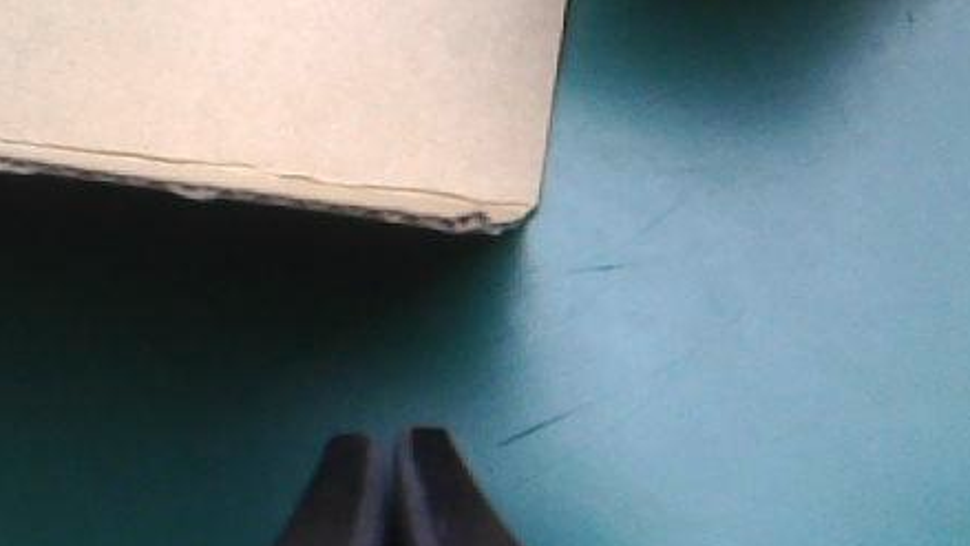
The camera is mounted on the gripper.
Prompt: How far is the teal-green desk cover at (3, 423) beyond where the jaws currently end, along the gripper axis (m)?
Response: 0.089m along the approach axis.

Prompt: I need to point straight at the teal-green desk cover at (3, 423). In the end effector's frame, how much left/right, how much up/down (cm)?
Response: Go 7.5cm left and 4.2cm down.

